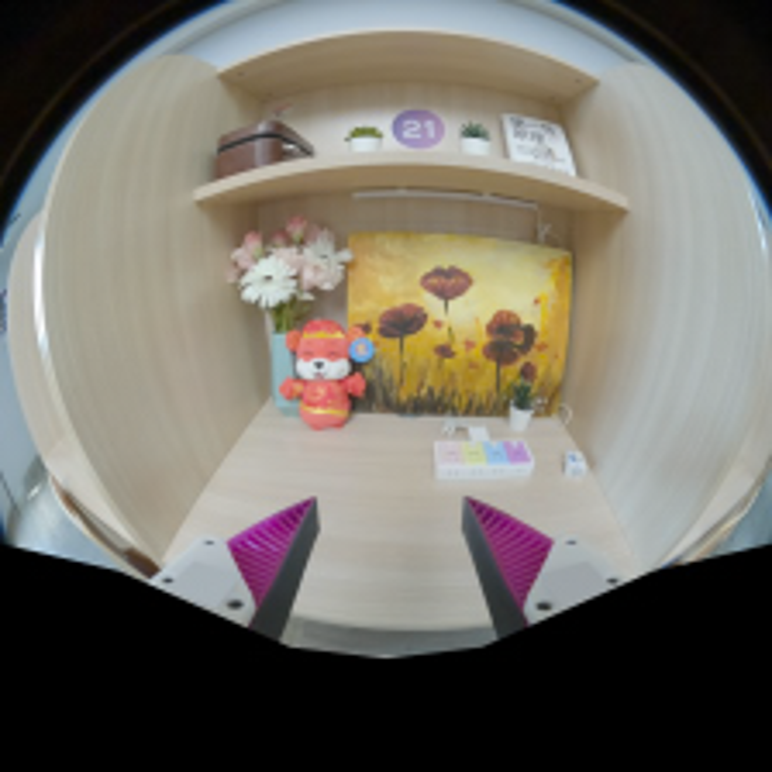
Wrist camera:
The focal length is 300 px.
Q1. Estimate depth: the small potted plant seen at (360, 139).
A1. 38.3cm, roughly.

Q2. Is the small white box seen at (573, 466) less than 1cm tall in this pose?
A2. no

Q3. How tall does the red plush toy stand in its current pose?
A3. It stands 20.9cm high.

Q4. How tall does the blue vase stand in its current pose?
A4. It stands 19.5cm high.

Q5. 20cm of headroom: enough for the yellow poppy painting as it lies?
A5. no

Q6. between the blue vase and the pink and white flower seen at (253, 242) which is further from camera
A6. My answer is the blue vase.

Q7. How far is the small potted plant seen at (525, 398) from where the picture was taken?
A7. The depth is 60.5cm.

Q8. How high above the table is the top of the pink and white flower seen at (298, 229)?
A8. Its top is 43.5cm up.

